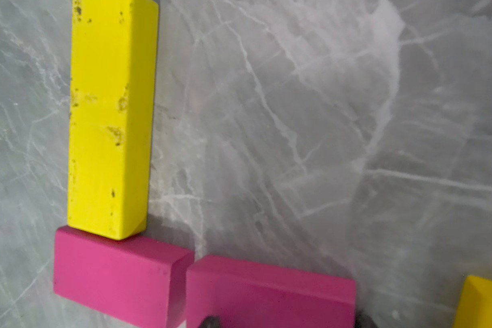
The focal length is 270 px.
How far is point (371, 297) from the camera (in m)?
0.10
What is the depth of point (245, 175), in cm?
10.5
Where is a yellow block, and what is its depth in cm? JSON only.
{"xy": [115, 14], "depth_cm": 9.9}
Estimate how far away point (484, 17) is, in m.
0.08
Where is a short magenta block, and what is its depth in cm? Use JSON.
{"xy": [284, 312], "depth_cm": 8.8}
